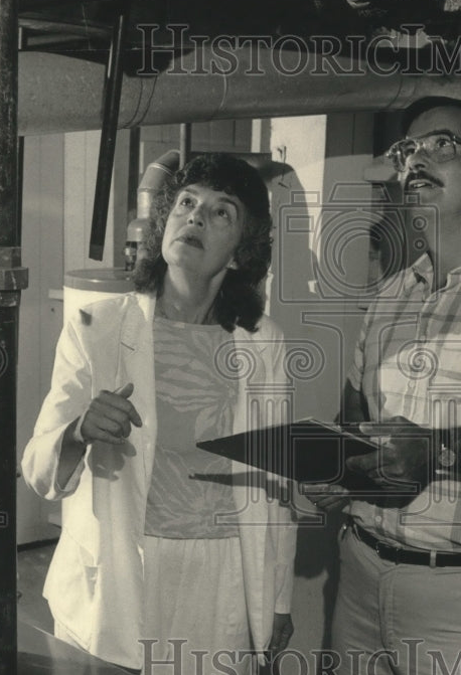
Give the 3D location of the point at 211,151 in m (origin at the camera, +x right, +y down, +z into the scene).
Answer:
(-0.05, -0.48, 2.48)

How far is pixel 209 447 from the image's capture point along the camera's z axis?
1.80m

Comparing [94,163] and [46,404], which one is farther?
[94,163]

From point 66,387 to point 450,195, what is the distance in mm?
834

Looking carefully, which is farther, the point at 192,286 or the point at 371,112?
the point at 371,112

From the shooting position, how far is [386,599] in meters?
1.88

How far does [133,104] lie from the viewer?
190 centimetres

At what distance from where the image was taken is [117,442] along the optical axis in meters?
1.72

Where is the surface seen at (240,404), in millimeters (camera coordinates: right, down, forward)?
(20, 142, 2012)

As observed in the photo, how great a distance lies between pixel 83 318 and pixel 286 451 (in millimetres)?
493

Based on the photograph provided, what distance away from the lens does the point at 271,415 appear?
2.06m

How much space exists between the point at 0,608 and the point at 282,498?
85 cm

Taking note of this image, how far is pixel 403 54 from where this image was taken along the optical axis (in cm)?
226

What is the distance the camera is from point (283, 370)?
2.11 metres

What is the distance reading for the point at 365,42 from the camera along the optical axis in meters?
2.19

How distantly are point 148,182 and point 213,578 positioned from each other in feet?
3.01

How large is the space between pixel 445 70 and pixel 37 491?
4.55 feet

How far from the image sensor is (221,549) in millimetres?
1988

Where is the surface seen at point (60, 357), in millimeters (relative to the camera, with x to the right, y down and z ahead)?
(-332, 40, 1860)

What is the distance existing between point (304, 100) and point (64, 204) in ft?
1.97
